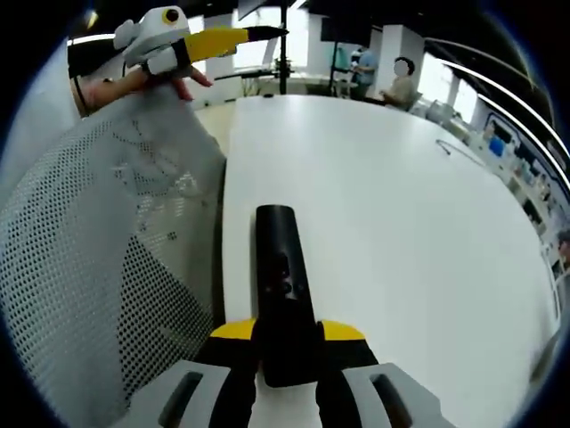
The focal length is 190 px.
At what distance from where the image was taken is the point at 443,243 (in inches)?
6.95

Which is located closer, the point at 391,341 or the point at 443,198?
the point at 391,341

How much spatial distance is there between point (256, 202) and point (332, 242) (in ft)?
0.307

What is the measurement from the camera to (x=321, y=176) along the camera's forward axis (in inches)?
9.61

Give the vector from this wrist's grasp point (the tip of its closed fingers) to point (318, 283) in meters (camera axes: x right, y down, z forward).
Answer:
(0.016, -0.011, 0.022)

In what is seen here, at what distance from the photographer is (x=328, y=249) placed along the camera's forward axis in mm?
172

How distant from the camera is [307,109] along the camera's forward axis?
1.577ft

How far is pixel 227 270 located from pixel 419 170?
0.368 meters

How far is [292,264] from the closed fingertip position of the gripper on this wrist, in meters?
0.032

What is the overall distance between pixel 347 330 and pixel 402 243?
0.445ft

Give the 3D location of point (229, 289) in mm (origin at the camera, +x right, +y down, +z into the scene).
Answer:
(-46, 49, 144)

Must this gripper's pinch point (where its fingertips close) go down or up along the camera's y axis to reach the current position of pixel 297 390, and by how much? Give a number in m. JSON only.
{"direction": "down", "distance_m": 0.056}

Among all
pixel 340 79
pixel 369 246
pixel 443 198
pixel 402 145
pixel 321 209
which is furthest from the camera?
pixel 340 79

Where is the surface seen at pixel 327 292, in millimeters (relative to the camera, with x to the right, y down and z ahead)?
(34, 51, 145)

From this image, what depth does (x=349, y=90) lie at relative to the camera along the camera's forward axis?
1785mm

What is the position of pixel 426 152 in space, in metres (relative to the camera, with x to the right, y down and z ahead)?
(0.369, -0.203, 0.363)

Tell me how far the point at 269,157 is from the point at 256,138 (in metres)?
0.080

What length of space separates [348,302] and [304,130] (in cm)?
34.2

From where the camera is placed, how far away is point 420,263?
0.525 ft

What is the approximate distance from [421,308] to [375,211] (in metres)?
0.123

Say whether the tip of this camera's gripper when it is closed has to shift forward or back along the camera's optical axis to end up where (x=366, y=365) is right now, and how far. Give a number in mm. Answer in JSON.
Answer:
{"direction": "back", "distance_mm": 71}

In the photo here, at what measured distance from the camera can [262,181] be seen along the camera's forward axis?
0.767 feet

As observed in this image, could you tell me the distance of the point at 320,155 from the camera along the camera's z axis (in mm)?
284

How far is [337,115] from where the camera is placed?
0.459m

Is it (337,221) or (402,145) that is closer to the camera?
(337,221)

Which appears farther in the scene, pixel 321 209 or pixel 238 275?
pixel 321 209

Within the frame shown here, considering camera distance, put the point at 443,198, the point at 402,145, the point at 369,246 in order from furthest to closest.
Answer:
the point at 402,145, the point at 443,198, the point at 369,246
